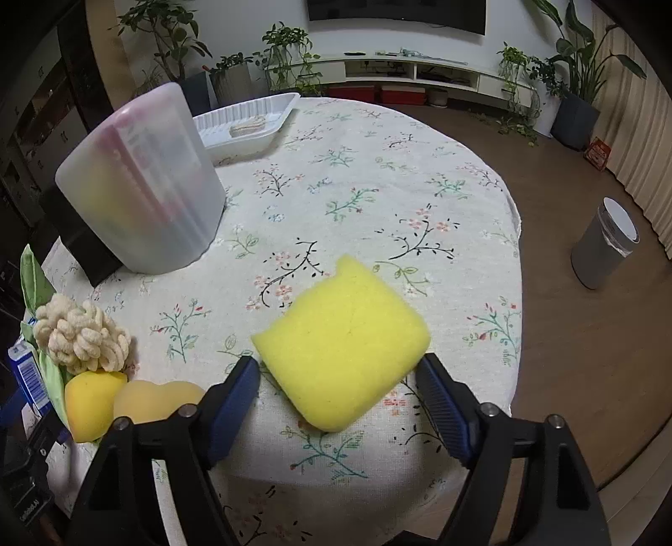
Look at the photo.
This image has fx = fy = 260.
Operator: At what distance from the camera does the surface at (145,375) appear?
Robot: approx. 12.6cm
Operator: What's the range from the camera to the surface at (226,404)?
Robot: approx. 7.9cm
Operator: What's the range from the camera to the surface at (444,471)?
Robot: approx. 9.0cm
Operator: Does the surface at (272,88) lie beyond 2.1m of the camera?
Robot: no
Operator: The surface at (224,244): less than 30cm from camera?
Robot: yes
